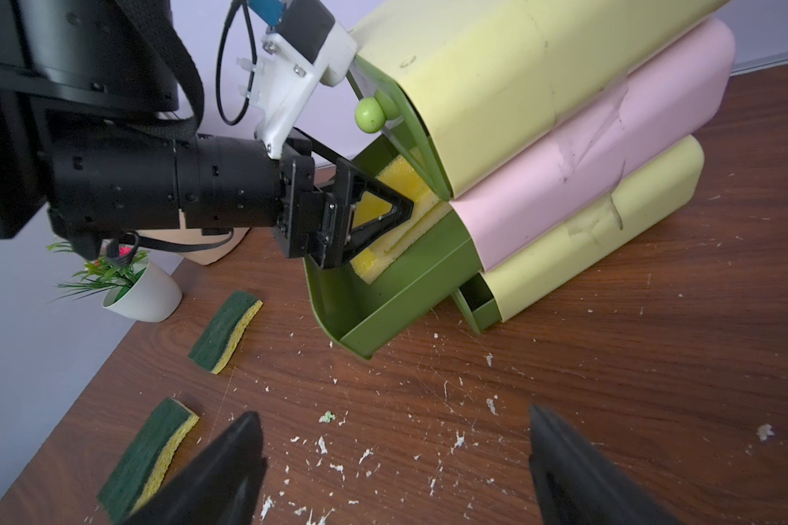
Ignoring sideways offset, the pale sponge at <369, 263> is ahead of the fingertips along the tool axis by 19 cm.
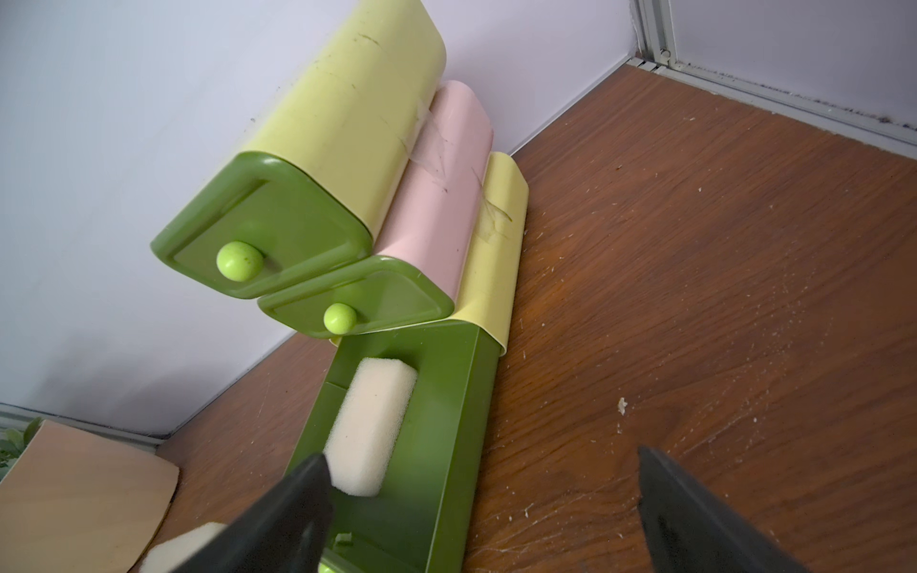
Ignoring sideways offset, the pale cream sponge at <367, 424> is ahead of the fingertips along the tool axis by 16 cm.
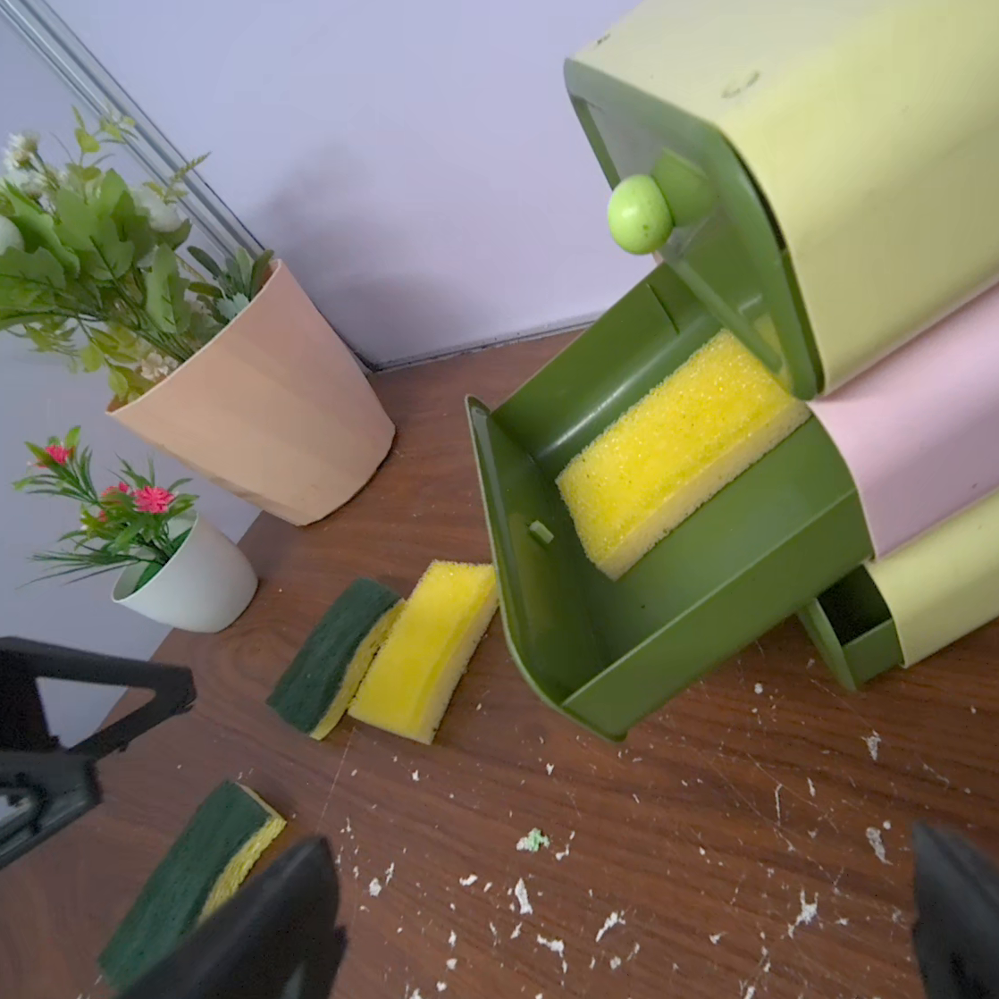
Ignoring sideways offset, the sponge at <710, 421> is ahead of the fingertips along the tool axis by 22 cm.
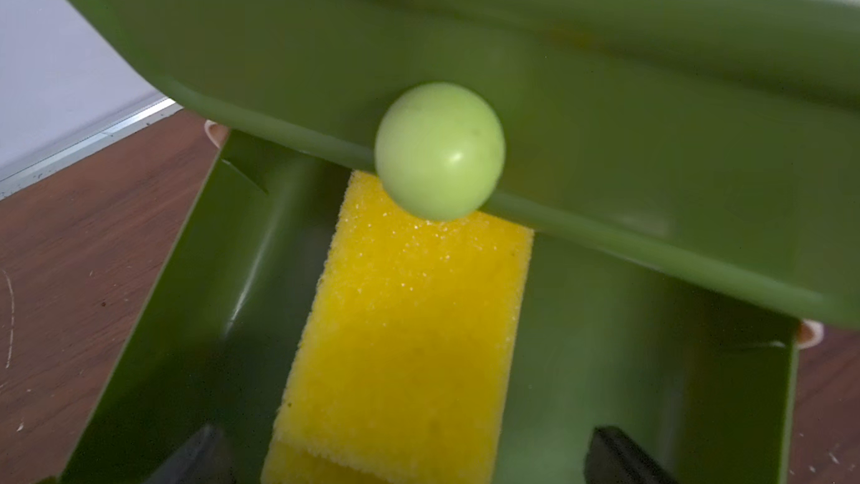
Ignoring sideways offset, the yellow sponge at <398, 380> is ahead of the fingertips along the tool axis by 3 cm.
